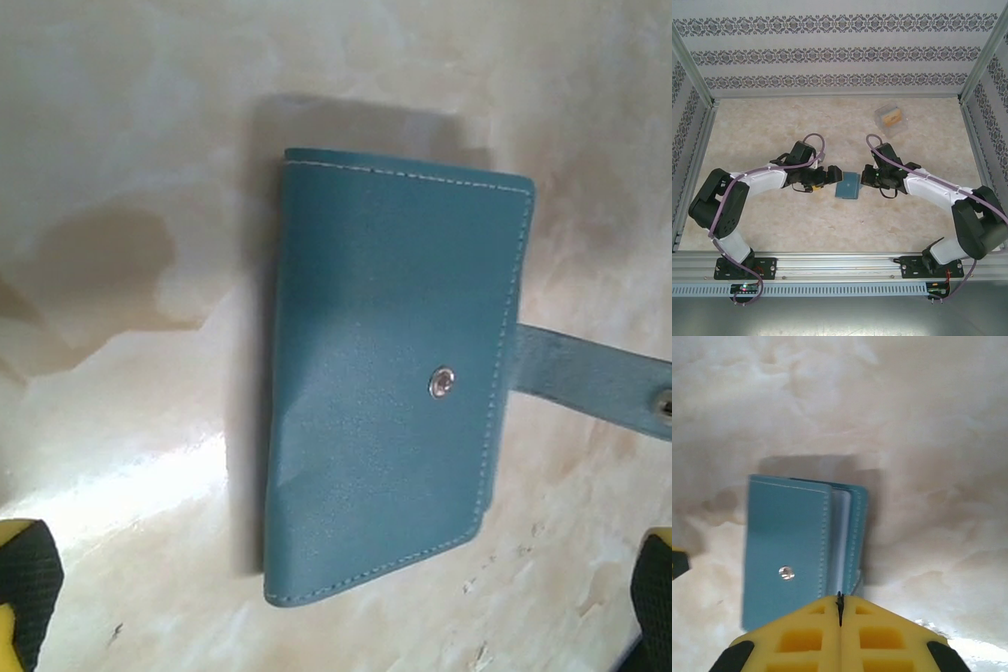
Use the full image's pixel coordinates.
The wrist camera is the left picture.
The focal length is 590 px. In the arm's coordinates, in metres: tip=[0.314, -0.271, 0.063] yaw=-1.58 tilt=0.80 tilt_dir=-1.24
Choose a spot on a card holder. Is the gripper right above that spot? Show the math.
Card holder: pixel (394, 379)
Spot straight below the gripper: (190, 463)
Gap right in the image: about 0.044 m
Gap up in the image: about 0.014 m
Image right, in the arm's axes = (cos(yaw), sin(yaw)) = (cos(-1.58), sin(-1.58)) = (-0.009, -1.000)
Image up, in the arm's axes = (-sin(yaw), cos(yaw)) = (1.000, -0.009)
Move = gap right * image right + gap up * image up = 0.044 * (-0.009, -1.000) + 0.014 * (1.000, -0.009) = (0.014, -0.044) m
New position = tip + move = (0.314, -0.271) + (0.014, -0.044) = (0.328, -0.315) m
Distance to move = sqrt(0.014^2 + (-0.044)^2) = 0.046 m
Lined up (within 0.02 m)? 0.046 >= 0.02, so no
